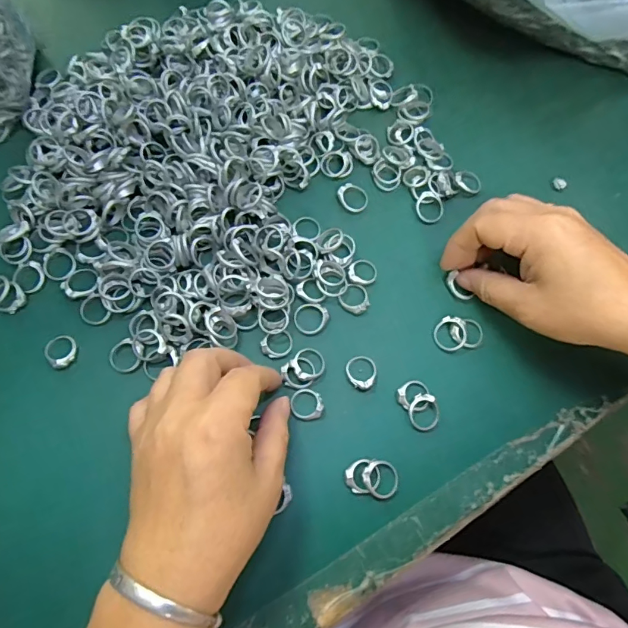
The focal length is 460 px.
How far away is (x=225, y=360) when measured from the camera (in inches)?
10.25

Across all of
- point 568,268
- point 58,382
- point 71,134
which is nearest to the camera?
point 568,268

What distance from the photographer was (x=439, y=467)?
28.0cm

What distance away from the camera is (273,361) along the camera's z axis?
0.296 meters

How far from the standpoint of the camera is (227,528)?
203 millimetres

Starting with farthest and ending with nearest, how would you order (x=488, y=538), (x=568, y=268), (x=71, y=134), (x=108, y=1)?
(x=108, y=1)
(x=488, y=538)
(x=71, y=134)
(x=568, y=268)

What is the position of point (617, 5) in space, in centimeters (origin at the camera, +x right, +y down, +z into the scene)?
(17.9, -18.2, 27.4)

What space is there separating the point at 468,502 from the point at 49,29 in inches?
19.04

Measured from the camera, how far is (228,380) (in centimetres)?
23.5

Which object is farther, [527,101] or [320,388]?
[527,101]

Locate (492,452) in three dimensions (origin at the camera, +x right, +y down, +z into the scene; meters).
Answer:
(0.109, 0.085, 0.285)

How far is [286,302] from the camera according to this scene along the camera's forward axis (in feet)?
0.987

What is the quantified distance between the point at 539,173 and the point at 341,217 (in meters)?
0.161

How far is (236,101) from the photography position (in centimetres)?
35.3

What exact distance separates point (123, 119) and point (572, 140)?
1.128ft

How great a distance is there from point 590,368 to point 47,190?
15.00 inches

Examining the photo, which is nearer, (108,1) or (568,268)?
(568,268)

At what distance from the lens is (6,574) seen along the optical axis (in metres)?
0.253

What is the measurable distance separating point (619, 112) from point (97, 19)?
444 millimetres

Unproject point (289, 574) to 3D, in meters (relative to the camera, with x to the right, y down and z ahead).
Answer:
(-0.013, 0.144, 0.257)

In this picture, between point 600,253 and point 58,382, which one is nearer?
point 600,253

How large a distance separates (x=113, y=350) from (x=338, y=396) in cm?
14.4

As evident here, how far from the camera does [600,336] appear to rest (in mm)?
251
